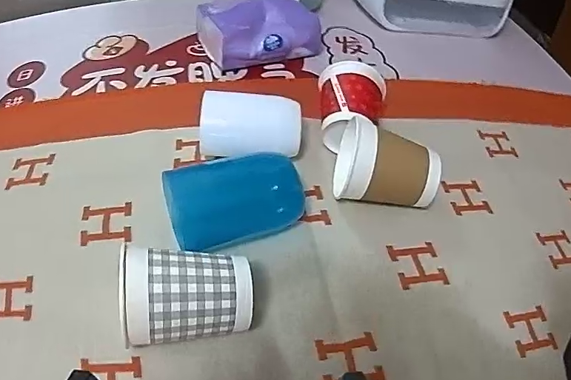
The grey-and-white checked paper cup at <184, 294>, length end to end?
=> 90 millimetres.
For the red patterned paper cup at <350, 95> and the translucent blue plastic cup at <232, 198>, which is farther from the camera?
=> The red patterned paper cup.
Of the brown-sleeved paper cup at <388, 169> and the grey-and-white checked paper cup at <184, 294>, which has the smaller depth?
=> The grey-and-white checked paper cup.
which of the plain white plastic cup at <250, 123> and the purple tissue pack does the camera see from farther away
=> The purple tissue pack.
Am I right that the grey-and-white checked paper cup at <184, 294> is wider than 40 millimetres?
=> Yes.
